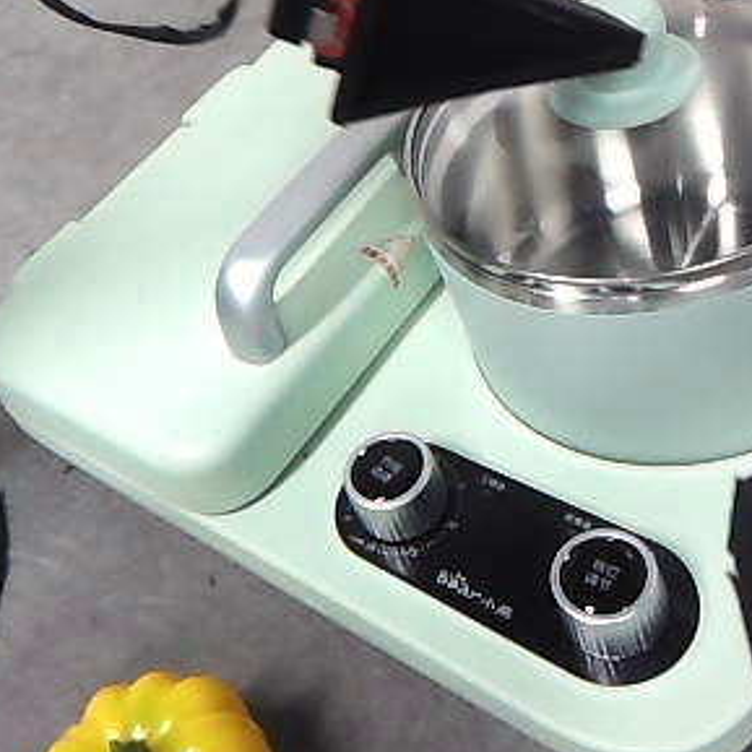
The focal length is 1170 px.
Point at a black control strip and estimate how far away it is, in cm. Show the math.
Pixel: (482, 565)
Endpoints: (487, 624), (551, 496)
Apparent size = √((551 − 487)² + (624 − 496)²) = 143 px
Actual size ≈ 4.8 cm
Depth = focal length × actual size ÷ apparent size = 1170 × 4.8 ÷ 143 = 39.3 cm
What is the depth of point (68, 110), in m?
0.803
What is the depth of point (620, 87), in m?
0.376
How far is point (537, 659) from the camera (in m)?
0.361
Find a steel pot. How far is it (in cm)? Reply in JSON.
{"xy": [610, 308], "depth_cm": 34.7}
